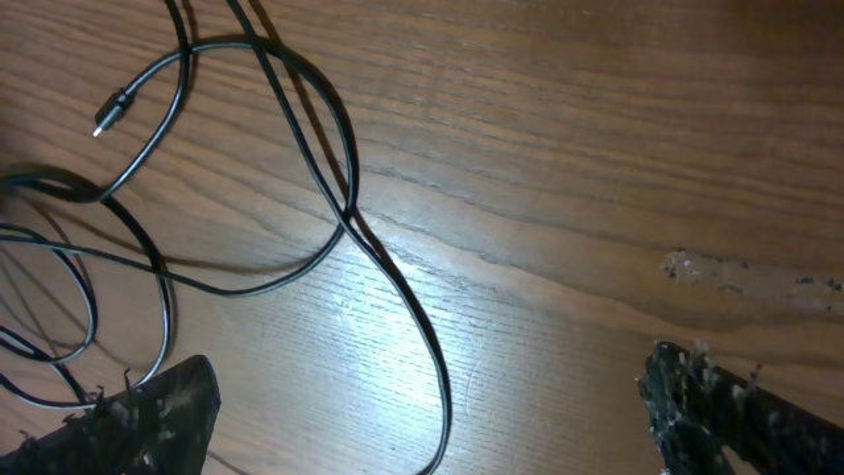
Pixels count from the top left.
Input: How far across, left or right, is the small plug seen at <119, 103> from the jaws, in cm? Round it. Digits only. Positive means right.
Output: -17
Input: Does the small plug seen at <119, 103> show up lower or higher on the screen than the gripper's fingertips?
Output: higher
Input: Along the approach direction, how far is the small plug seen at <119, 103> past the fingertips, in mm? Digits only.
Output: 177
